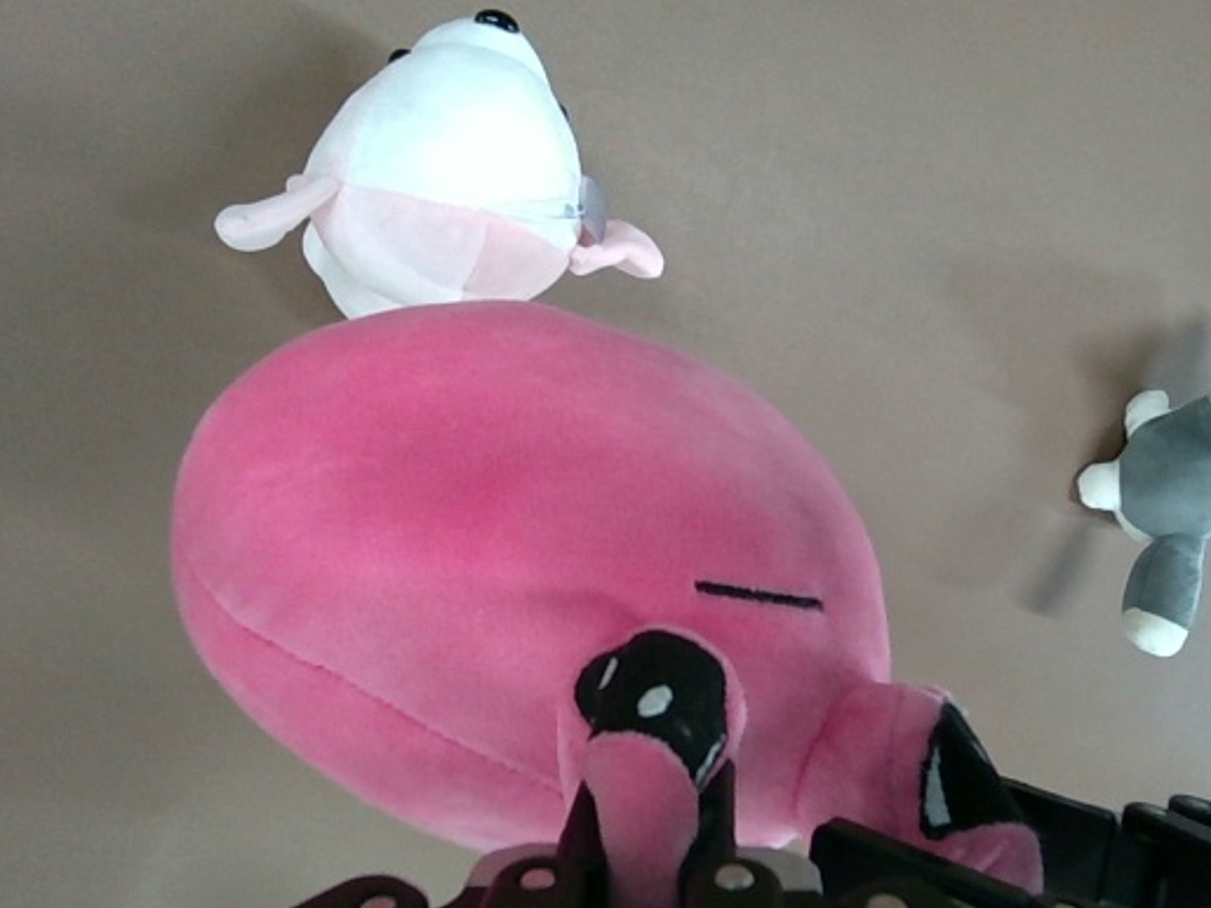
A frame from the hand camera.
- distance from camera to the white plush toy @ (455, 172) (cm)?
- 31.4 cm
